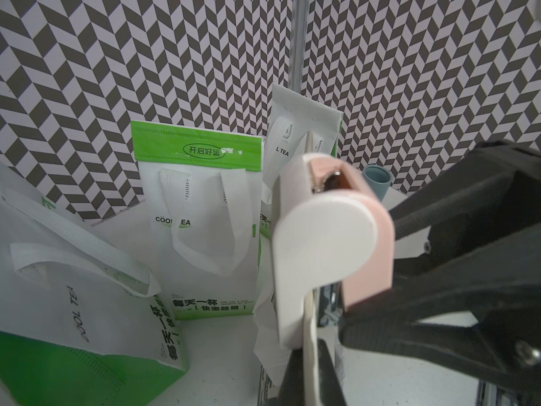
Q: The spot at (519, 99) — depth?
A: 16.1 inches
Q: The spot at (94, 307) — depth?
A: 8.7 inches
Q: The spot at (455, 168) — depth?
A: 3.6 inches
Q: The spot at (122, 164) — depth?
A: 19.5 inches
